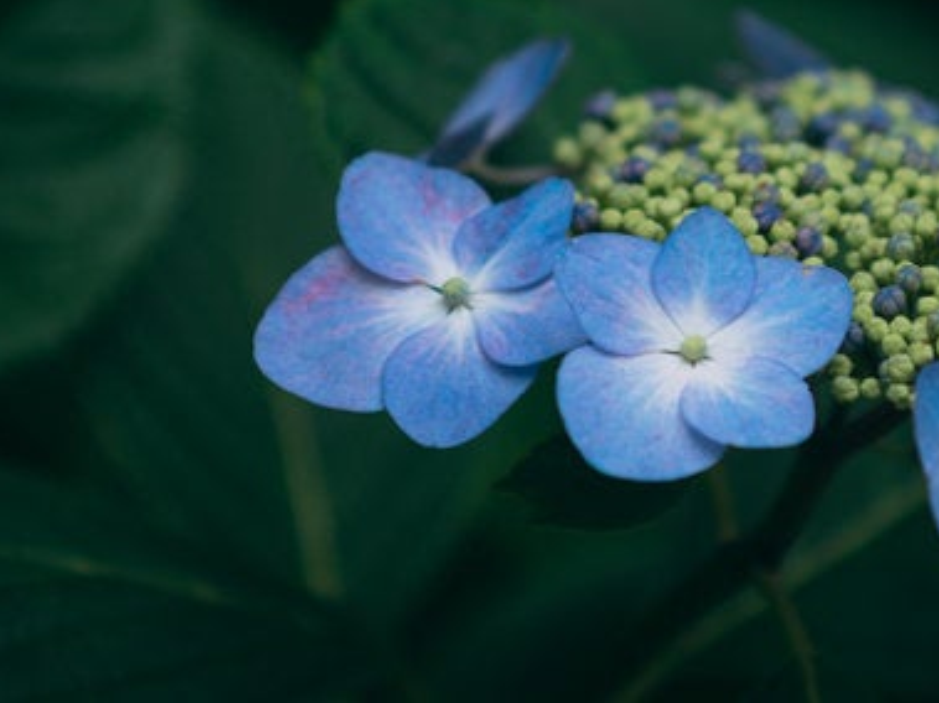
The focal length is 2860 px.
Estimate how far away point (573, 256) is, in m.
0.28
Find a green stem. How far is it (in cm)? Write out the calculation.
Pixel: (751, 550)
Opposite edges: (618, 699), (883, 407)
Apparent size = √((883 - 618)² + (699 - 407)²) = 394 px
True size ≈ 4.2 cm
Depth = focal length · true size / apparent size = 2860 · 4.2 / 394 = 30.5 cm
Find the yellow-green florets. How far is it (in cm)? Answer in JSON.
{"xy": [917, 216], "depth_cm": 29.7}
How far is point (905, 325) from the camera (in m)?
0.28
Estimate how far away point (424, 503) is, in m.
0.40
